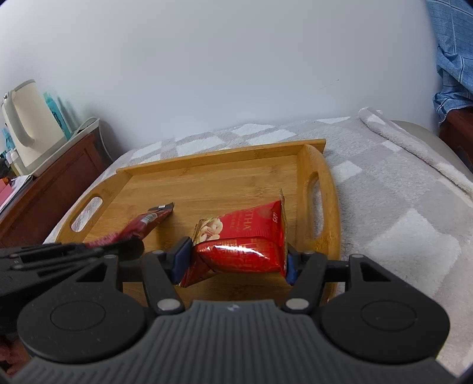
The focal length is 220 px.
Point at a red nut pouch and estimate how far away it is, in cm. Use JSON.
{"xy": [245, 240], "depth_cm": 11.8}
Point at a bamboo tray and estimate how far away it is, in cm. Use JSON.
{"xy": [217, 183], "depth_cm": 28.9}
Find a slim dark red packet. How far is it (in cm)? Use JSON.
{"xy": [145, 221], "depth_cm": 20.2}
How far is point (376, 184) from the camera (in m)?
0.223
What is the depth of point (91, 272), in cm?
6.9
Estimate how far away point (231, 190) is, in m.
0.271
